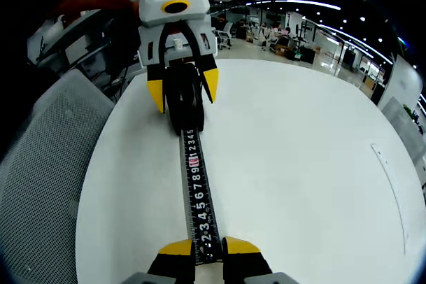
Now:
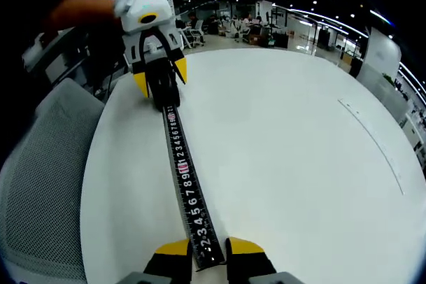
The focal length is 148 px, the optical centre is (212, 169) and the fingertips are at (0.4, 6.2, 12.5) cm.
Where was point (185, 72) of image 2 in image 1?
[214, 88]
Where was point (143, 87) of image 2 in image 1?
[157, 98]
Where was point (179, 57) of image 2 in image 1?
[210, 67]
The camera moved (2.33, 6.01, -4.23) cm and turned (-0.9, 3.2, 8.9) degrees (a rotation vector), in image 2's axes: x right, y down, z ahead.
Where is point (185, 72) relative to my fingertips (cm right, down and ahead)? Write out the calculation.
Same point in image 1: (214, 88)
Lens distortion: too large to triangulate
Depth ~ 21.2 cm
Right of the camera ~ -4.7 cm
Down from the camera ~ -16.8 cm
From the fingertips = (right, down, depth) - fingertips = (-4.7, -16.8, 21.2) - (0.4, 6.2, 12.5) = (-5.1, -23.0, 8.7) cm
If I closed now, would that point be between the fingertips? no
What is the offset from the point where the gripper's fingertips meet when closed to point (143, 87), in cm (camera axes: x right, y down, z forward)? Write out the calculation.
Same point in image 1: (157, 98)
Lens distortion: too large to triangulate
Depth ~ 20.3 cm
Right of the camera ~ -11.7 cm
Down from the camera ~ -14.1 cm
From the fingertips = (right, down, depth) - fingertips = (-11.7, -14.1, 20.3) - (0.4, 6.2, 12.5) = (-12.1, -20.3, 7.8) cm
If I closed now, would that point be between the fingertips? no
